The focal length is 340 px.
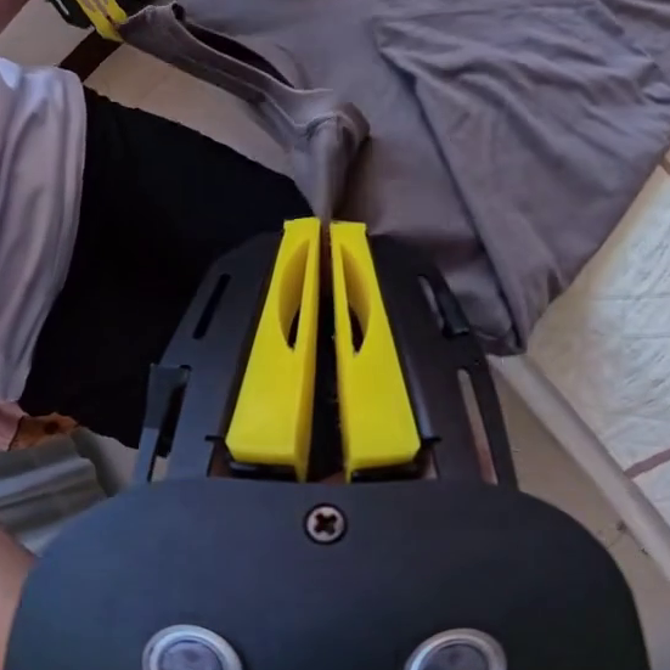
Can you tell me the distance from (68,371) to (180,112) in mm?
1069

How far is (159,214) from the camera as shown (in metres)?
0.277

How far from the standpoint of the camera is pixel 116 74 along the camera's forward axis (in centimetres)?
98.6

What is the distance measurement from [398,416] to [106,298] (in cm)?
31.0

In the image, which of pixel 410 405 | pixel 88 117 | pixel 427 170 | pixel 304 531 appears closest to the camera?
pixel 304 531

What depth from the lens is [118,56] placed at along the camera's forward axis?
0.988 metres

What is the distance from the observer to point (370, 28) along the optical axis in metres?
0.202

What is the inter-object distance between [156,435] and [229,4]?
1.301 feet

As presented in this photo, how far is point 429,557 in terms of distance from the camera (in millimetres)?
48

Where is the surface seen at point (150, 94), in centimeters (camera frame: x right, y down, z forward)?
(-71.4, -87.4, 95.4)

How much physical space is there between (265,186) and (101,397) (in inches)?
10.31

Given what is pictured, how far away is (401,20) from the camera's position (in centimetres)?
19.3

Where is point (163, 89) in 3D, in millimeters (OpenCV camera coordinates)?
(-650, -879, 944)

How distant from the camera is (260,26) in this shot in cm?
22.8

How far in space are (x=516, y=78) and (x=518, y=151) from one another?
0.062 metres

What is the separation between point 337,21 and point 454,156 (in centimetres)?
17.1

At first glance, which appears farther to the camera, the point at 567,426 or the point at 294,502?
the point at 567,426

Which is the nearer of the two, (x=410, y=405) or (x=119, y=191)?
(x=410, y=405)

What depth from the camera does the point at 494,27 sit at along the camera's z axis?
0.580 ft

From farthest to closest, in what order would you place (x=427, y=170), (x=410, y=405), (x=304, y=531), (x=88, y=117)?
(x=88, y=117) > (x=427, y=170) > (x=410, y=405) > (x=304, y=531)

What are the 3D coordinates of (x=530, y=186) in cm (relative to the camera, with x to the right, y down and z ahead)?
(12.7, -8.9, 18.2)

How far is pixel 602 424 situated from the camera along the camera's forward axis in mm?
220
